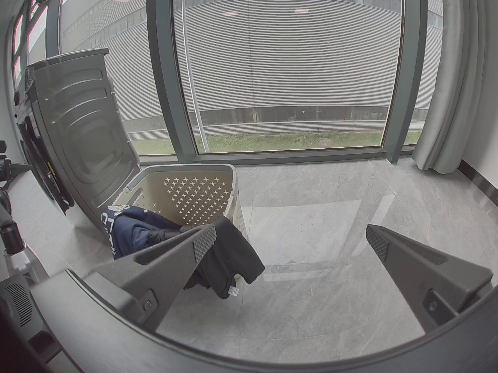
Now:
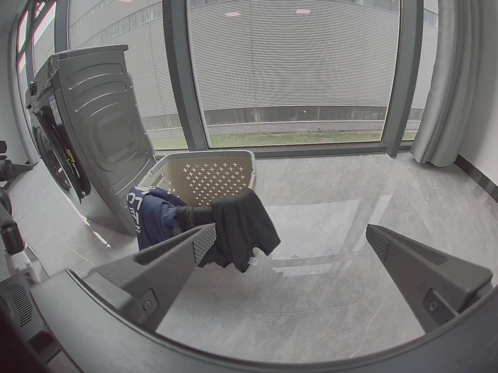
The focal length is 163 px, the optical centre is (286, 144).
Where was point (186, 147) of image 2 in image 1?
[173, 153]
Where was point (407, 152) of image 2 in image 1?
[409, 158]
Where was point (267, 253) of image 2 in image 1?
[250, 281]
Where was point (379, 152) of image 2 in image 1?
[379, 158]
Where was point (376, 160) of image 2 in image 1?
[376, 167]
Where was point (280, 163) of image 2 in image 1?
[273, 171]
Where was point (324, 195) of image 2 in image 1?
[319, 208]
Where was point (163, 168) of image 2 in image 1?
[142, 182]
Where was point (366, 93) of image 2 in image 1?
[365, 95]
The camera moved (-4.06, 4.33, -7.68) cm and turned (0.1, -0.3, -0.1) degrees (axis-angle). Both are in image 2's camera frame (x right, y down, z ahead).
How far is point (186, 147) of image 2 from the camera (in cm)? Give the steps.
Same point in image 1: (173, 153)
Lens distortion: too large to triangulate
Estimated depth ~ 119.2 cm
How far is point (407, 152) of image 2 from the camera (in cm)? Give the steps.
Same point in image 1: (409, 158)
Lens distortion: too large to triangulate
Estimated depth ~ 121.1 cm
